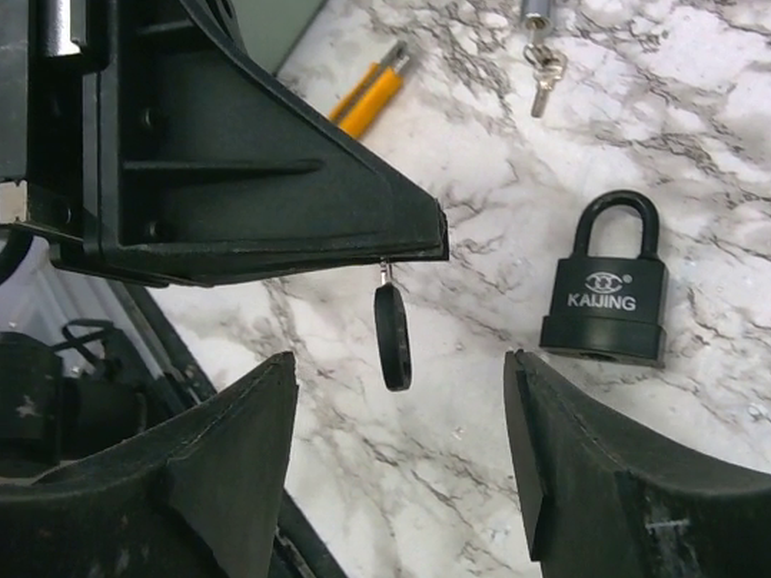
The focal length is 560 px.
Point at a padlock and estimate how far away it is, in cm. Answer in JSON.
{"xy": [607, 316], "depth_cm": 26.1}
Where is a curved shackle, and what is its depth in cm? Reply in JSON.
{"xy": [622, 196], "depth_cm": 28.6}
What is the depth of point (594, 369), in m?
0.28
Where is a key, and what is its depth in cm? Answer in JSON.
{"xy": [549, 73], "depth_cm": 34.1}
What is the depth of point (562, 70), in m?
0.34
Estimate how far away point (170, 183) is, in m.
0.15
